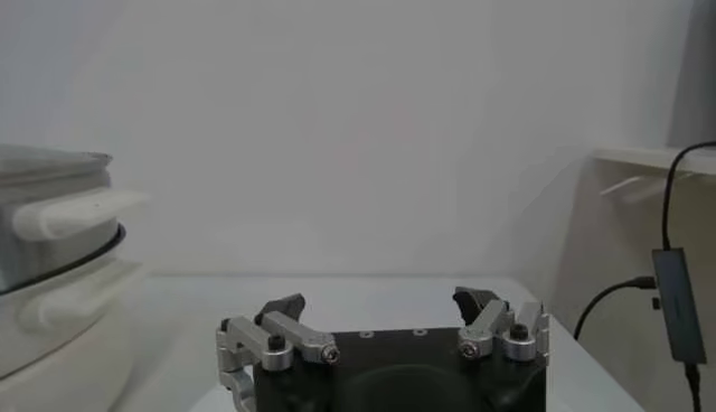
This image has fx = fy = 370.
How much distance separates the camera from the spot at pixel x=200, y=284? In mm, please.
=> 594
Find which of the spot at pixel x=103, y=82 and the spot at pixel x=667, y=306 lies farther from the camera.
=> spot at pixel x=103, y=82
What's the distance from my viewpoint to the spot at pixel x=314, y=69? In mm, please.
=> 556
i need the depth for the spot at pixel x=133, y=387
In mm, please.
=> 355
